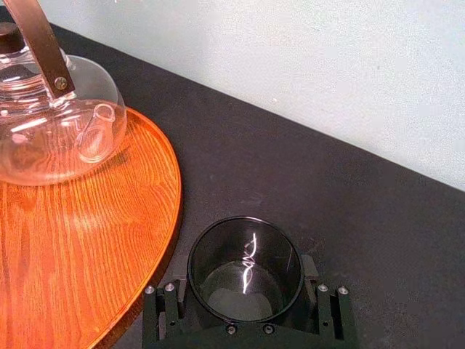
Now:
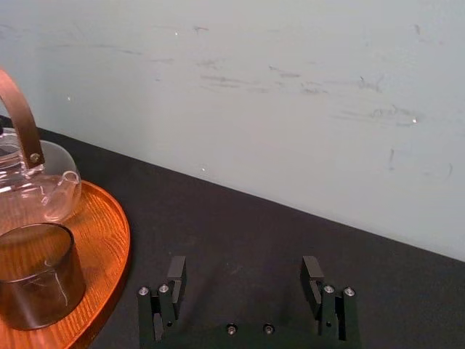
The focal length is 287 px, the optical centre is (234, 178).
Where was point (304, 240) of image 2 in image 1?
[410, 214]
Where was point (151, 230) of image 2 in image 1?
[207, 180]
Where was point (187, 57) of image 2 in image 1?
out of view
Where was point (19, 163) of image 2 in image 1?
[45, 90]
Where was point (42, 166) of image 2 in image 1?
[73, 93]
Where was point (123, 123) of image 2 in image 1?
[179, 34]
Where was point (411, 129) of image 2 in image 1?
out of view
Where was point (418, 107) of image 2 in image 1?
out of view
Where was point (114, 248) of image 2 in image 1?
[162, 200]
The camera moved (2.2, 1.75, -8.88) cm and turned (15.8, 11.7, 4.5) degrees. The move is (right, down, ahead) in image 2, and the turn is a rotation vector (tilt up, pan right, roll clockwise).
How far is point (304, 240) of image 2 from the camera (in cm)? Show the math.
In image 1: (410, 214)
Lens distortion: small
Without the rotation = (410, 214) rotated by (-15.8, -11.7, -4.5) degrees = (351, 280)
Parallax in x = 351 − 304 = 47 px
Pixels from centre = 351 − 234 = 117 px
Depth = (focal length × move right − pixels from centre × move ahead) ÷ parallax = (287 × 2.2 − 117 × (-8.88)) ÷ 47 = (631.4 − (-1038.96)) ÷ 47 = 1670.36 ÷ 47 = 35.5 cm
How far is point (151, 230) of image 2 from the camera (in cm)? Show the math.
In image 1: (207, 180)
Lens distortion: small
Without the rotation = (207, 180) rotated by (-15.8, -11.7, -4.5) degrees = (147, 268)
Parallax in y = 268 − 230 = 38 px
Pixels from centre = 268 − 178 = 90 px
Depth = (focal length × move down − pixels from centre × move ahead) ÷ parallax = (287 × 1.75 − 90 × (-8.88)) ÷ 38 = (502.25 − (-799.2)) ÷ 38 = 1301.45 ÷ 38 = 34.2 cm
